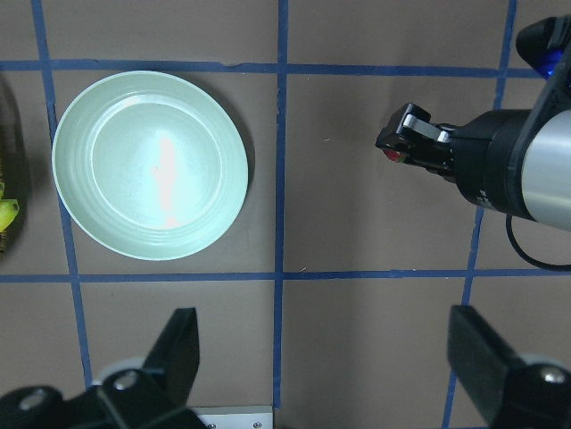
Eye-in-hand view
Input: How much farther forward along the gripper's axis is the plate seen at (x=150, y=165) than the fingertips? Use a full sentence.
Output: Depth-wise, along the approach, the plate lies in front of the fingers by 29.6 cm.
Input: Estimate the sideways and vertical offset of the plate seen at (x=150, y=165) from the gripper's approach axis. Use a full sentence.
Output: To line the gripper up with the plate seen at (x=150, y=165) in its own frame, it should move 17.1 cm to the left and 2.9 cm up.
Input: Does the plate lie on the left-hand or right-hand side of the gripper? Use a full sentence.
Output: To grasp the plate, the jaws have to slide left.
